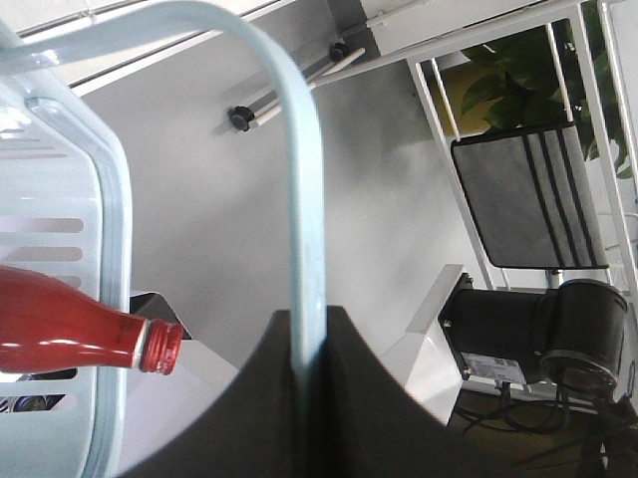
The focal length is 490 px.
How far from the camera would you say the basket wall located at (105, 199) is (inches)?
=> roughly 11.0in
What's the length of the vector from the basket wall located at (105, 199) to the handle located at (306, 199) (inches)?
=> roughly 8.5in
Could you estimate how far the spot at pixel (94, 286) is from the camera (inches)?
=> roughly 11.1in
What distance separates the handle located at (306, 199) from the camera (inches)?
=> roughly 3.9in
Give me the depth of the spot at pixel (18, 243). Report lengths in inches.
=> roughly 10.8in
